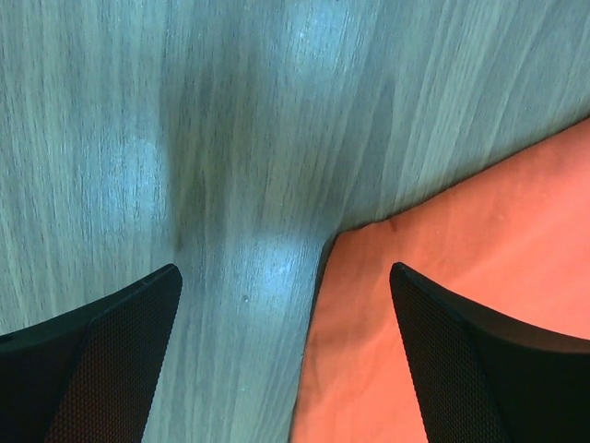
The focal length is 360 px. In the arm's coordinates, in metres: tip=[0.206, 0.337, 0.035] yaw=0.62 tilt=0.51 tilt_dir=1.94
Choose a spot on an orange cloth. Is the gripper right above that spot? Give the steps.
Orange cloth: pixel (502, 239)
Where the gripper would land: (277, 248)
Gap right in the image: about 0.113 m
Gap up in the image: about -0.002 m
Image right, in the arm's axes = (cos(yaw), sin(yaw)) = (cos(0.62), sin(0.62)) = (0.814, 0.581)
Image up, in the arm's axes = (-sin(yaw), cos(yaw)) = (-0.581, 0.814)
Move = gap right * image right + gap up * image up = 0.113 * (0.814, 0.581) + (-0.002) * (-0.581, 0.814) = (0.093, 0.064) m
Goal = tip + move = (0.206, 0.337) + (0.093, 0.064) = (0.299, 0.401) m
Distance to move = sqrt(0.093^2 + 0.064^2) = 0.113 m
Lined up (within 0.02 m)? 0.113 >= 0.02, so no
